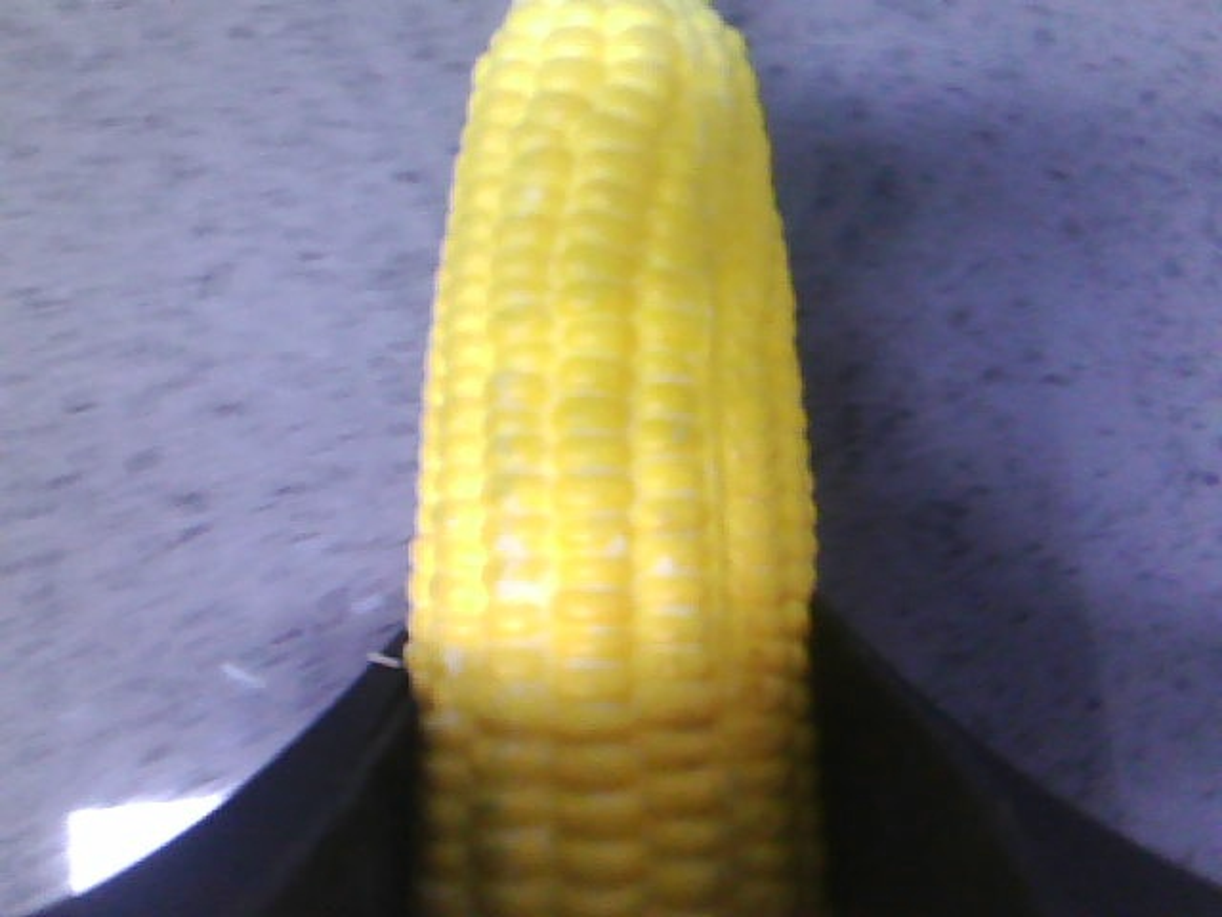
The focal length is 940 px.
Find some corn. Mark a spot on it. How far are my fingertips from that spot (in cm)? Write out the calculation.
Where the fingertips would meet: at (629, 694), depth ≈ 11.7 cm
Corn: at (611, 480), depth ≈ 8.8 cm
Forward = object depth − fingertip depth = 8.8 − 11.7 = -2.9 cm
Right of the fingertips ≈ -0.2 cm
Down from the fingertips ≈ -2.8 cm
Distance = √(forward² + right² + down²) = √((-2.9)² + (-0.2)² + (-2.8)²) = 4.0 cm
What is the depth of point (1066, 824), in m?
0.07
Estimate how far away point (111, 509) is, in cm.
15.9
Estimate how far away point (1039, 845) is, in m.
0.07
